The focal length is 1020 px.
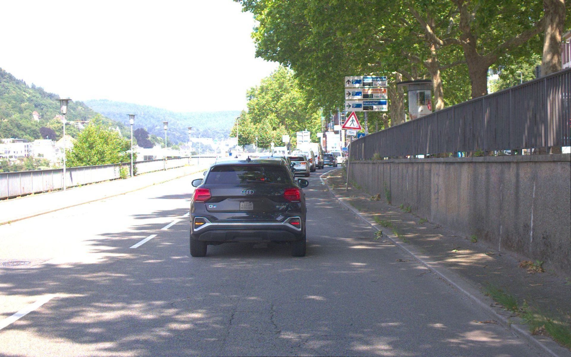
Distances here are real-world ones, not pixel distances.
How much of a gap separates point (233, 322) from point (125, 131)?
62517mm

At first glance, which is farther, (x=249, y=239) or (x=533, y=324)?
(x=249, y=239)

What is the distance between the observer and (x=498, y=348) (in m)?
8.14

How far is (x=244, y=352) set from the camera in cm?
797

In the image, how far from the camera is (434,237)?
18.4m

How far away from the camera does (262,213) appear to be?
1490 centimetres

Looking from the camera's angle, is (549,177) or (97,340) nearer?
(97,340)

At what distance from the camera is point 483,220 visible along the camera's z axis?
17021 millimetres

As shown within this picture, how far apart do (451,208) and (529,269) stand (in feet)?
25.0

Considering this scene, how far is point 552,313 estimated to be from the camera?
30.5 ft

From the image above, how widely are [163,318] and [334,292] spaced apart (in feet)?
8.38

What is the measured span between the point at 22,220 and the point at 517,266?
1665 cm

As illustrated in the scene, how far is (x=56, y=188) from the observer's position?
45.1 metres

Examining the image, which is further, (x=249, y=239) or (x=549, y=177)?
(x=249, y=239)

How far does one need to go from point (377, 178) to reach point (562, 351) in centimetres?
3067

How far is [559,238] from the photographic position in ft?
39.7

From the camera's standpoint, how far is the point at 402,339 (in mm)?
8630

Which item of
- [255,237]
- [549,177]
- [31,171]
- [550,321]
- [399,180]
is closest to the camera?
[550,321]

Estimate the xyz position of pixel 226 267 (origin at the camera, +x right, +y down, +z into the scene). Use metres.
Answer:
(-0.80, 1.29, 14.19)

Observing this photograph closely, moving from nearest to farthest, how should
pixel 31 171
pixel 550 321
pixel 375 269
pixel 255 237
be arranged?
pixel 550 321
pixel 375 269
pixel 255 237
pixel 31 171

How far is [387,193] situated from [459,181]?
44.7 ft

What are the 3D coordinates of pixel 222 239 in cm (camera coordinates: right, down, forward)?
(-89, 94, 1491)

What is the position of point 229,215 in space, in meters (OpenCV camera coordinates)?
(-0.79, 0.59, 14.79)
